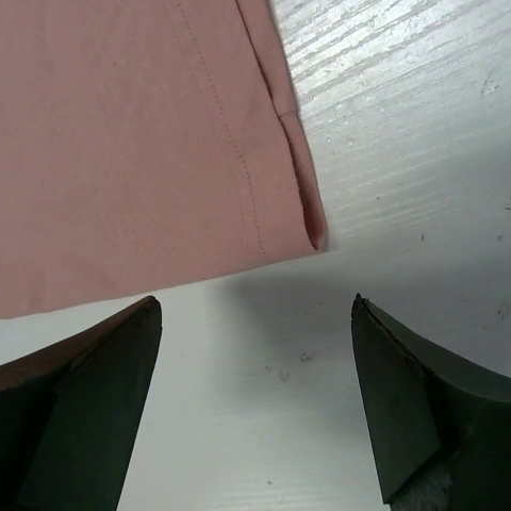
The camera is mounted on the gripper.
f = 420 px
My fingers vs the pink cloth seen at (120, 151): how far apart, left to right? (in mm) left by 60 mm
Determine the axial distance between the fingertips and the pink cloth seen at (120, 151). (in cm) 6.7 cm
